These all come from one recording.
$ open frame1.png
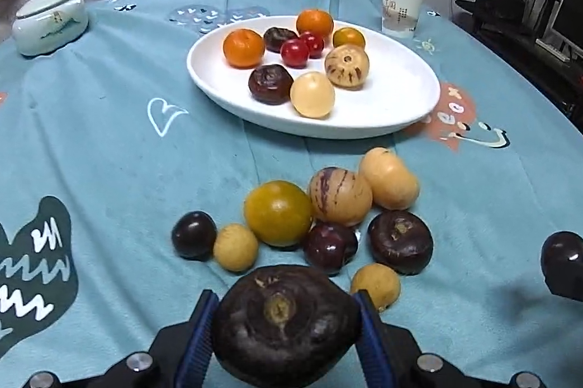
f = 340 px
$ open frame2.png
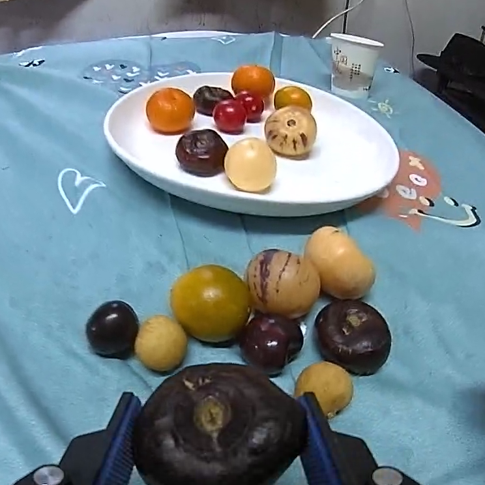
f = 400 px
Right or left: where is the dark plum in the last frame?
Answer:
left
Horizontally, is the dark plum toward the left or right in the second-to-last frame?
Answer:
left
